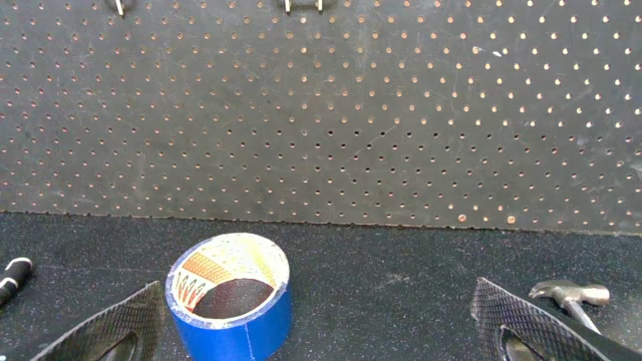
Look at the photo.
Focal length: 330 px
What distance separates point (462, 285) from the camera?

290 mm

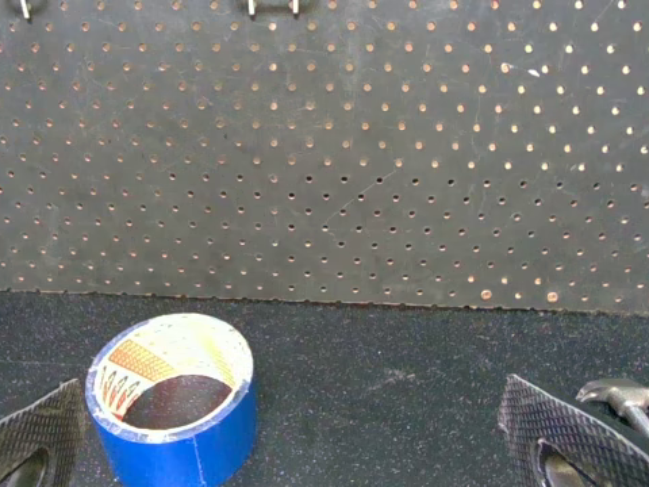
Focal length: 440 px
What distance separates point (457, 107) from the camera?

310 mm

